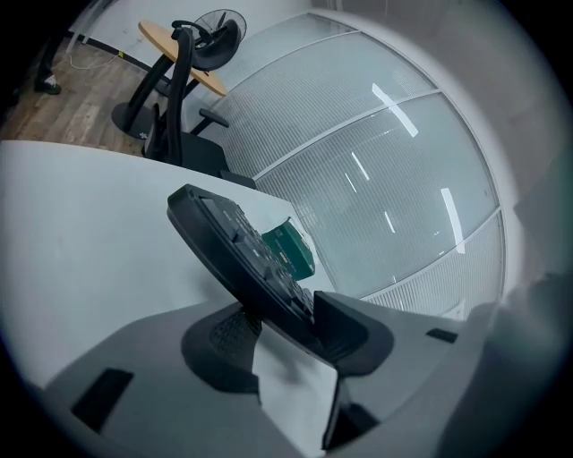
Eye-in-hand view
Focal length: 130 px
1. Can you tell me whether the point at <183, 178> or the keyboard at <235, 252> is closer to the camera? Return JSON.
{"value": "keyboard at <235, 252>"}
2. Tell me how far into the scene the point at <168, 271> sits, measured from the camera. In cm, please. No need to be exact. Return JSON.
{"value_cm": 11}
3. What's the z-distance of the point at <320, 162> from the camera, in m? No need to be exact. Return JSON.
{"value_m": 0.78}
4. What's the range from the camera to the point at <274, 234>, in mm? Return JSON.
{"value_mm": 317}
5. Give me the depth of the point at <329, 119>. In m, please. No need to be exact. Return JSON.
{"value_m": 0.73}
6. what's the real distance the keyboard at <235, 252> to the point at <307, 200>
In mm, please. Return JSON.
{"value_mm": 796}
